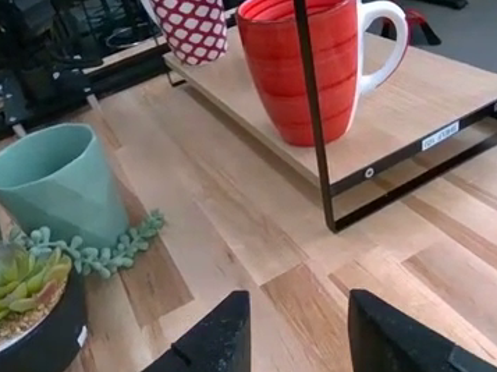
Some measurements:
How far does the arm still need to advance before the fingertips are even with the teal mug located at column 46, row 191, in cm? 20.7
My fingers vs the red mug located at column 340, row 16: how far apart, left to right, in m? right 0.040
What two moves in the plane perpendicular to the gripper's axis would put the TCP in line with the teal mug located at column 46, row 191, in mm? left 160 and down 28
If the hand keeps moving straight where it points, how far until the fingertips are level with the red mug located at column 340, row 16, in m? 0.223
